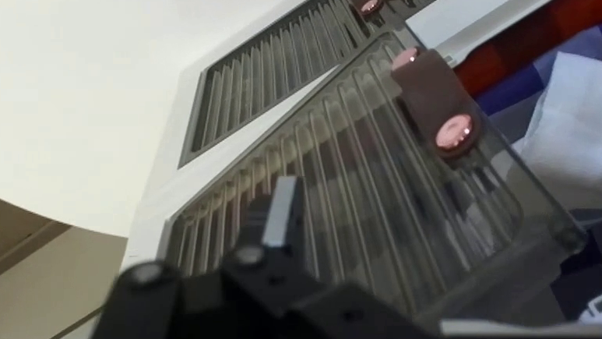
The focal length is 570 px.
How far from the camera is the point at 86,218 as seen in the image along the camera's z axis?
78.1cm

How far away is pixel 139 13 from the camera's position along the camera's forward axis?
65.6cm

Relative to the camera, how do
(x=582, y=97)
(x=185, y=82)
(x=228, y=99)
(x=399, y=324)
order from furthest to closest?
(x=185, y=82), (x=228, y=99), (x=582, y=97), (x=399, y=324)

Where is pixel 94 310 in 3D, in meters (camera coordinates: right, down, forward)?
(-0.415, 0.284, 1.222)

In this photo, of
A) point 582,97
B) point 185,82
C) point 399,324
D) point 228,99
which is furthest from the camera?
point 185,82

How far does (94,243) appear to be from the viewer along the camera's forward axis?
1.537 metres

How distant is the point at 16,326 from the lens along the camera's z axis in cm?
140.7

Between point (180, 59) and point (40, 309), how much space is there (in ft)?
3.149

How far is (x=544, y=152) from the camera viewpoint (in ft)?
1.058

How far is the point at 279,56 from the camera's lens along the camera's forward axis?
20.99 inches

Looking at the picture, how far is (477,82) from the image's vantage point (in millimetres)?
374

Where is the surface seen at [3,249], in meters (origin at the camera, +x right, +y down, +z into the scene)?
(-0.904, 0.242, 1.856)

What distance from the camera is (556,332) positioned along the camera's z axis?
0.097 m

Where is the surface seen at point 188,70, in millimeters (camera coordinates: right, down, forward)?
(-130, -115, 671)

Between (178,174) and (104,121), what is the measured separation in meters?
0.320

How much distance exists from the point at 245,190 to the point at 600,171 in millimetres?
211

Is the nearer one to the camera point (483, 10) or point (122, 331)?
point (122, 331)

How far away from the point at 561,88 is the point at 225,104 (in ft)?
0.965

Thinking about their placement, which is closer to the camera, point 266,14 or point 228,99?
point 228,99

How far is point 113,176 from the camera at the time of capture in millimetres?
755

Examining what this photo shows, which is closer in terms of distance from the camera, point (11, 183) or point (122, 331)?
point (122, 331)

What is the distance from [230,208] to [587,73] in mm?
225
